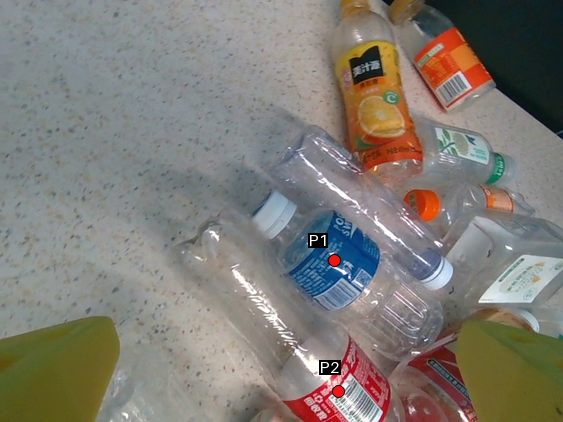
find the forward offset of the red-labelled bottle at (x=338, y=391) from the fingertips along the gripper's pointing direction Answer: ~64 millimeters.
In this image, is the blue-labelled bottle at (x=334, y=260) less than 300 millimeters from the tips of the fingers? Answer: Yes.
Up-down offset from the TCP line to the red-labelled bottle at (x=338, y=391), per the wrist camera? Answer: Down: 115 millimeters.
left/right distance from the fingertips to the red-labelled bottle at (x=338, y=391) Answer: Right: 32 millimeters.
